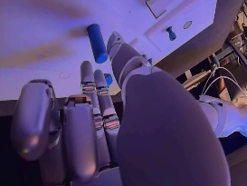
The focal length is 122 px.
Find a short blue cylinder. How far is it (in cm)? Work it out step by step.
Location: (97, 42)
Edges: (92, 25), (102, 62)
Apparent size = sqrt((102 - 92)^2 + (62 - 25)^2) = 38 px
True size ≈ 4.3 cm
Distance from the camera = focal length * true size / apparent size = 122 * 4.3 / 38 = 13.8 cm
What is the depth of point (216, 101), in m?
0.356
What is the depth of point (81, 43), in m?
0.164
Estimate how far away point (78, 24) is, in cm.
13.5
